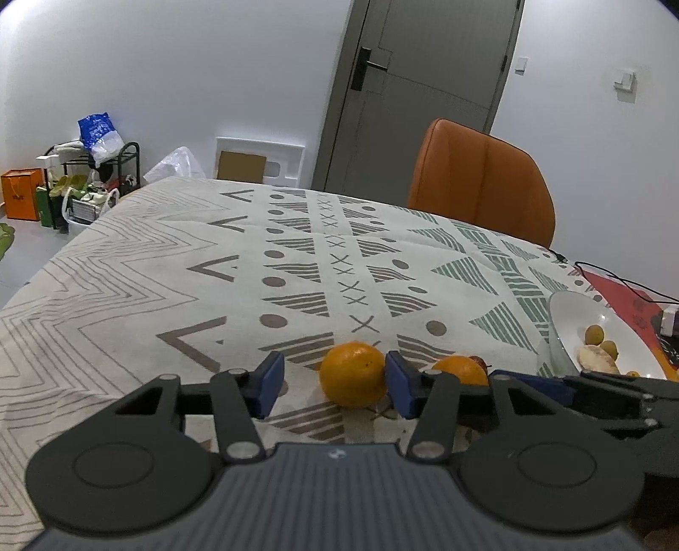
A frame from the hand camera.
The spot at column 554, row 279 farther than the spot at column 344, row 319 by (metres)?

0.173 m.

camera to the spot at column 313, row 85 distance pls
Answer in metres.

1.341 m.

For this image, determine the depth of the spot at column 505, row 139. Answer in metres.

1.367 m.

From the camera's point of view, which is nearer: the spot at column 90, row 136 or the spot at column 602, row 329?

The spot at column 602, row 329.

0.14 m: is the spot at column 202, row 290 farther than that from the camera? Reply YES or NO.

YES.

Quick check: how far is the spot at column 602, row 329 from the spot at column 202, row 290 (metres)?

0.412 m.

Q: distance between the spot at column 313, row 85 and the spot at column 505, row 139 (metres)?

1.028 m.

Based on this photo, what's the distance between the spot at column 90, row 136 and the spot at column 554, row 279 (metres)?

1.901 m.

